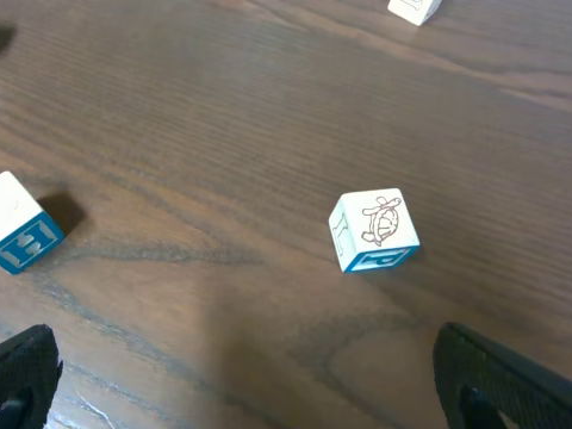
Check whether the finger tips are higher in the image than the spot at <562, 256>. No.
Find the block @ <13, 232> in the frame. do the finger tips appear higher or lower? Lower.
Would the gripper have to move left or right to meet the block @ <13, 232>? Left.
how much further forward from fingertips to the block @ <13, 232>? About 8cm.
